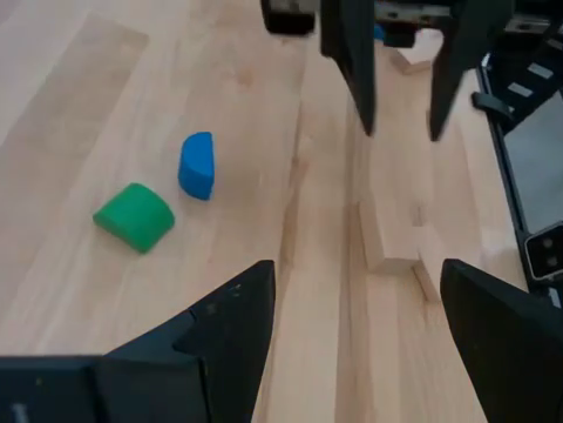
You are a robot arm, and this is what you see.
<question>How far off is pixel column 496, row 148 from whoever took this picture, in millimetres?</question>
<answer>410</answer>
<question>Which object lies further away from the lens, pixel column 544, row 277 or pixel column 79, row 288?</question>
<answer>pixel column 544, row 277</answer>
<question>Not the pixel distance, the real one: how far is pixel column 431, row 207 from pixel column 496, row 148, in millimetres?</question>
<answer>151</answer>
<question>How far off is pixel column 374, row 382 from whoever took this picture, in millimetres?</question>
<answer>239</answer>
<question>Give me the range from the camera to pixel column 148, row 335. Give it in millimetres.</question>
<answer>66</answer>
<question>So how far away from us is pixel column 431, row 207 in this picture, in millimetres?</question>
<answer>333</answer>
